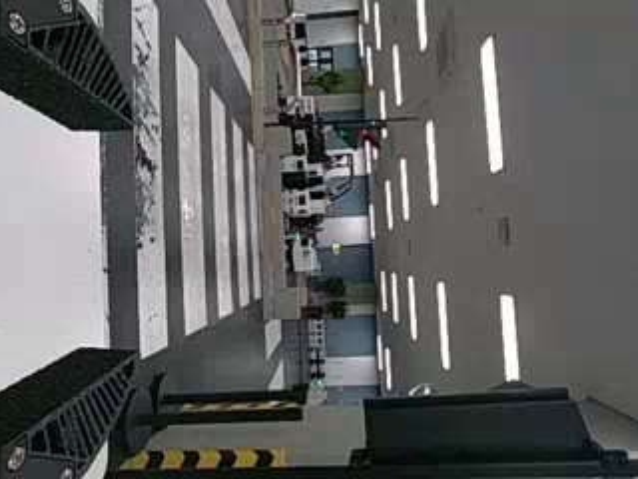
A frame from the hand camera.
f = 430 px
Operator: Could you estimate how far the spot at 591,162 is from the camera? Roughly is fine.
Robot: Around 274 cm.
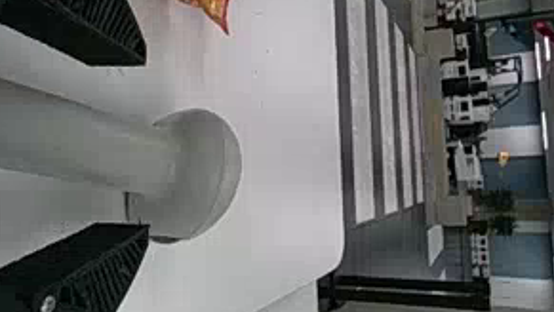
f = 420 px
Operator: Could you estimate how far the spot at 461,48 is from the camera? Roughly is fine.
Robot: Around 837 cm.
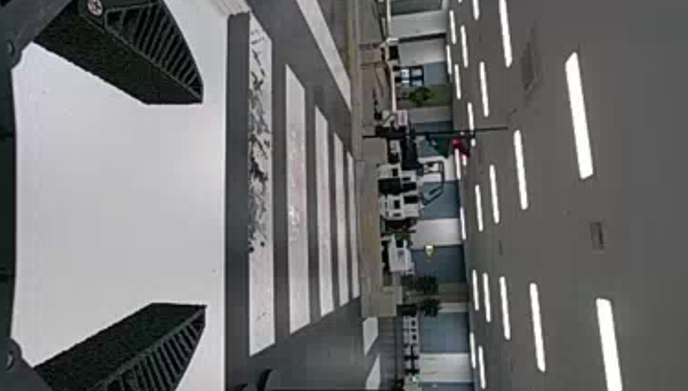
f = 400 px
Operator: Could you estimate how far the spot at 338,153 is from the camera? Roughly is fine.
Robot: Around 549 cm.
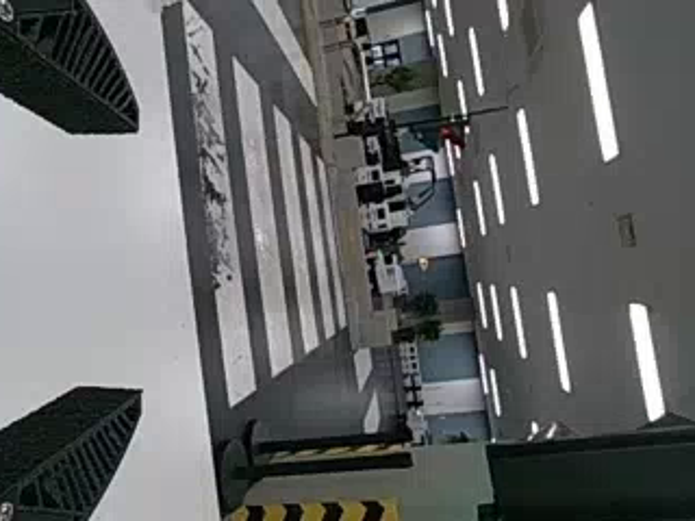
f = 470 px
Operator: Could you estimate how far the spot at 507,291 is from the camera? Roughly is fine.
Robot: Around 911 cm.
